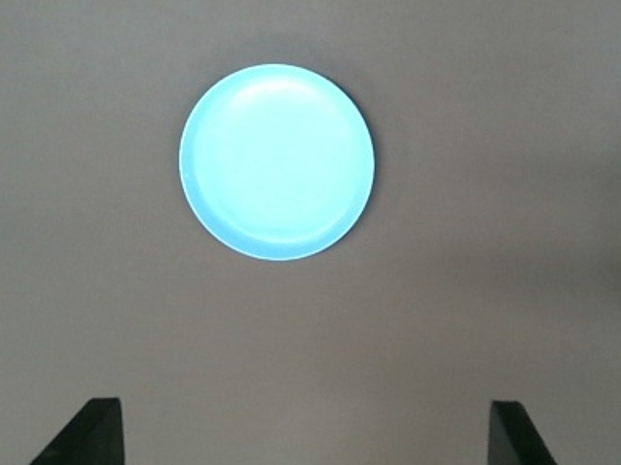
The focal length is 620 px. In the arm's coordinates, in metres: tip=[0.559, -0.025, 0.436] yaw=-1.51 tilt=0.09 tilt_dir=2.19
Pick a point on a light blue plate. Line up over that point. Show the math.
Light blue plate: at (277, 155)
Where the gripper would land: (369, 203)
Error right in the picture ≈ -0.087 m
Error up in the picture ≈ 0.048 m
Picture right, in the arm's axes = (cos(yaw), sin(yaw)) = (cos(-1.51), sin(-1.51)) = (0.061, -0.998)
Picture up, in the arm's axes = (-sin(yaw), cos(yaw)) = (0.998, 0.061)
Move = error right · picture right + error up · picture up = -0.087 · (0.061, -0.998) + 0.048 · (0.998, 0.061) = (0.043, 0.090) m
Target = tip + move = (0.559, -0.025) + (0.043, 0.090) = (0.602, 0.065) m
Distance to move = √(0.043² + 0.090²) = 0.100 m
Lined up before the move (within 0.02 m)? 0.100 ≥ 0.02, so no
